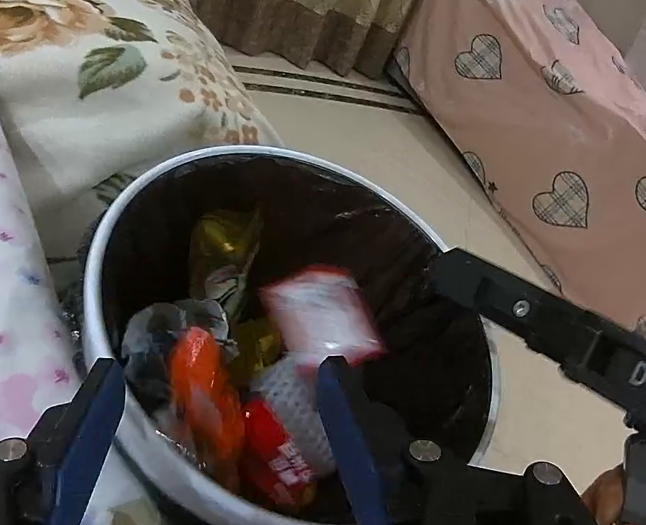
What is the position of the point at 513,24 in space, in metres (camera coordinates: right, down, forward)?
(0.718, -0.800, 1.286)

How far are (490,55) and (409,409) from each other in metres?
1.501

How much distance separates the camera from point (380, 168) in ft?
4.445

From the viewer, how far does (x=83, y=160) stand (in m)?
0.315

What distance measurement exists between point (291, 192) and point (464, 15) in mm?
1576

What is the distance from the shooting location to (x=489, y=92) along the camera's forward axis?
1.413m

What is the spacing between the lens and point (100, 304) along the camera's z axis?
0.443ft

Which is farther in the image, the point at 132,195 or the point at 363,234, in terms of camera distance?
the point at 363,234

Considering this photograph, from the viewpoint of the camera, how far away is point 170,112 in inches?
13.63

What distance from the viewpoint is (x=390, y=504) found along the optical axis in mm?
69

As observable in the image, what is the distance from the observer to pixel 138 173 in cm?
34.8

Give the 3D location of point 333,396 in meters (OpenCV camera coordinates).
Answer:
(0.003, 0.033, 0.106)

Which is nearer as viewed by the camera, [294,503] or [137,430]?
[137,430]

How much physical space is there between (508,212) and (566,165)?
11.29 inches

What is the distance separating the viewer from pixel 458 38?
1465mm

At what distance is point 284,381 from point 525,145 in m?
1.416

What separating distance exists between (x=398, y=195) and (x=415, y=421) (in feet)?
3.657

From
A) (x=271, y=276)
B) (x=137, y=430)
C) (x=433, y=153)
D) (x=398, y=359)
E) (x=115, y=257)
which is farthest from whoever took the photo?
(x=433, y=153)

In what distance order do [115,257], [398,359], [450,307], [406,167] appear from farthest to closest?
1. [406,167]
2. [398,359]
3. [450,307]
4. [115,257]

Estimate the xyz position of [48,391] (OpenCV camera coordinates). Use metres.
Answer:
(-0.101, 0.051, 0.139)

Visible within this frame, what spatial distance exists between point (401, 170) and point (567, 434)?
37.27 inches

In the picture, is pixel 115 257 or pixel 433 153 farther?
pixel 433 153

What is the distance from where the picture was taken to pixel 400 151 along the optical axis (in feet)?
4.894
